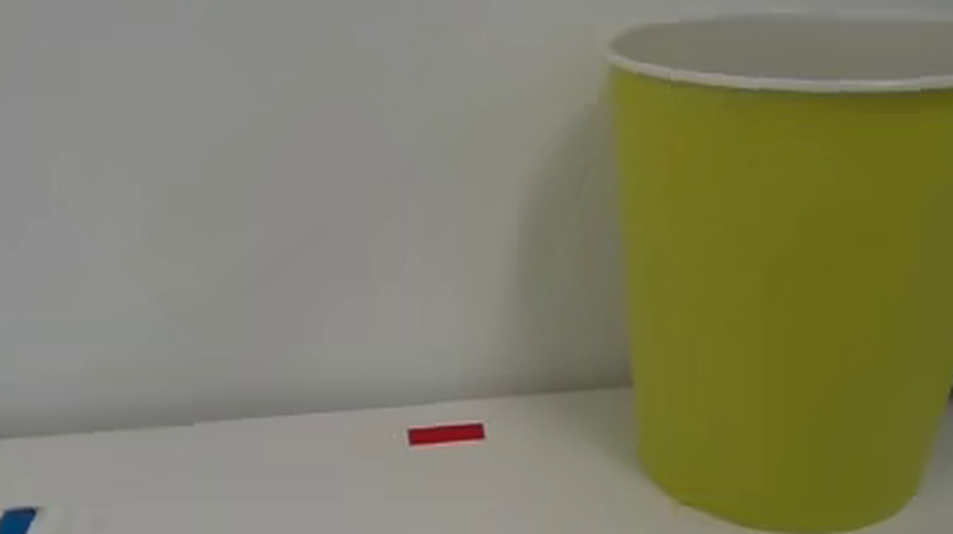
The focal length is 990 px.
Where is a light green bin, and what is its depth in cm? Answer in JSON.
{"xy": [823, 268], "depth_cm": 41.9}
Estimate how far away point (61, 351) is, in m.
0.608
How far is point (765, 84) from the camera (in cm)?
38.5
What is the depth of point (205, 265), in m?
0.590
